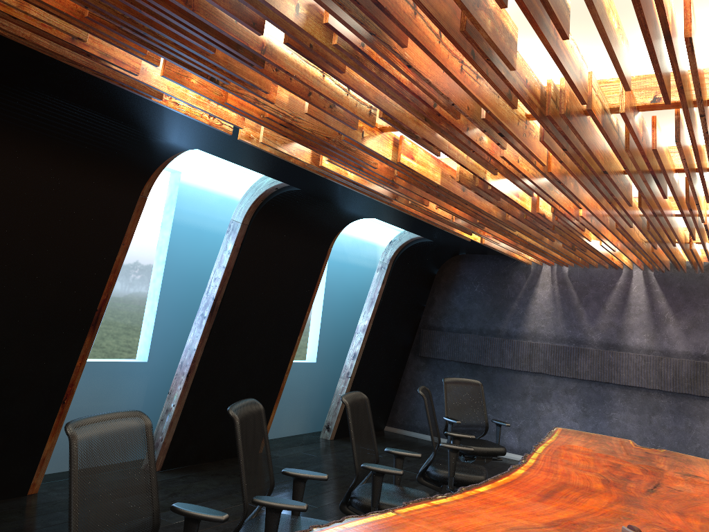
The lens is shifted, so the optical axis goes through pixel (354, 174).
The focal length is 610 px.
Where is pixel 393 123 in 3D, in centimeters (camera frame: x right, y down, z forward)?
(23, -30, 358)

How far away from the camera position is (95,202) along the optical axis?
5110 millimetres

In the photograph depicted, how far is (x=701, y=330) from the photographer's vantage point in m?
8.30

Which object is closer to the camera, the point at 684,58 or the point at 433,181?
the point at 684,58

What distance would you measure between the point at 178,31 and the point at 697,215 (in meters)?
4.77

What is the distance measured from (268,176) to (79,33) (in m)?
3.73

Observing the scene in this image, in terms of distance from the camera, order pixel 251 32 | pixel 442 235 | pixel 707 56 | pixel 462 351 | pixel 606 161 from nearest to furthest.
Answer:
pixel 251 32 < pixel 707 56 < pixel 606 161 < pixel 442 235 < pixel 462 351

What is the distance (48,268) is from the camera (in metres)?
4.91

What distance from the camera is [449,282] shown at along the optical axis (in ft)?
34.1

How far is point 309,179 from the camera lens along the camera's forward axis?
5836 millimetres

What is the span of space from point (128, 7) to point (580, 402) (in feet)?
28.3

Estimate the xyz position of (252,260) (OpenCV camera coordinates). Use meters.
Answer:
(-1.14, 0.96, 6.79)

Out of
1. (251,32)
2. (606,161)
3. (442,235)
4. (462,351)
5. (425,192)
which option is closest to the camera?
(251,32)

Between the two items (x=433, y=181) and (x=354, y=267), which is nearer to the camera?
(x=433, y=181)

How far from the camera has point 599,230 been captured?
6.19m

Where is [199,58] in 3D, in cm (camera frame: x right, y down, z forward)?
(-76, -57, 296)

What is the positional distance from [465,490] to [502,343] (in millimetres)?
6119

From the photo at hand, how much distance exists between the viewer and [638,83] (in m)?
3.38

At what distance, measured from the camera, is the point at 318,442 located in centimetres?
875

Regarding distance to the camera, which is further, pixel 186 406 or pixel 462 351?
pixel 462 351

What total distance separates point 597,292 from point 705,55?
617 cm

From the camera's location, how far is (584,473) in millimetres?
4696

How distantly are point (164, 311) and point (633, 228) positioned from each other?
5.29 meters
